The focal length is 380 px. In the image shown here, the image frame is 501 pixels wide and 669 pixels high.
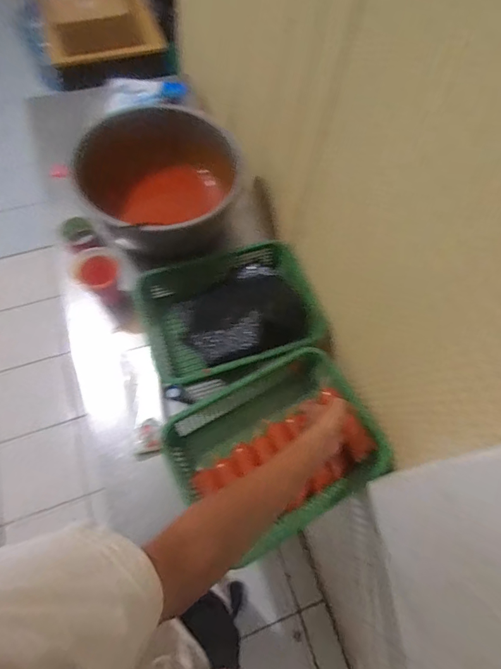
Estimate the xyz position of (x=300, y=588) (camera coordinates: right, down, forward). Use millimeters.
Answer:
(175, 897, 1333)

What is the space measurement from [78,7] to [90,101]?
567 mm

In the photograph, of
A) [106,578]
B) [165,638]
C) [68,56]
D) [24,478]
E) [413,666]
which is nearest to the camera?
[106,578]

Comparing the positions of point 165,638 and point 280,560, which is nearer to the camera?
point 165,638

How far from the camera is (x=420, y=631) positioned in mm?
602

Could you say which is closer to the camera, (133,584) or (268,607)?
(133,584)

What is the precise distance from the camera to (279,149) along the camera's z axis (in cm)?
69.8

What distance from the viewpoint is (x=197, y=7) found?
1.206 metres

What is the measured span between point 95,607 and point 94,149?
88.0 cm

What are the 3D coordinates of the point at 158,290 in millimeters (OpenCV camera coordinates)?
(-199, -95, 815)

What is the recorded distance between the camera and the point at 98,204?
2.991 ft

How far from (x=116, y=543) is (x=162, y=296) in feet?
1.913

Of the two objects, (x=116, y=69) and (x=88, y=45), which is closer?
(x=88, y=45)

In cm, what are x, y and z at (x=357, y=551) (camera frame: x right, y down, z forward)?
(22.8, 46.3, 80.7)

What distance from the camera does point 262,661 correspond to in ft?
4.094

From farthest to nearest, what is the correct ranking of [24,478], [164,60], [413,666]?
[164,60] > [24,478] > [413,666]

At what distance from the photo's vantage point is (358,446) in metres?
0.682

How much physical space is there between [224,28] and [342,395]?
1.254 metres

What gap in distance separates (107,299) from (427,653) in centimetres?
85.8

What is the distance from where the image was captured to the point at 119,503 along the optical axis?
684 millimetres

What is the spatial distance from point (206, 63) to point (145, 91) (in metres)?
0.294

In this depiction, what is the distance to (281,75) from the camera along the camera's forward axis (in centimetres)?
54.9

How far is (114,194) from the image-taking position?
0.933m
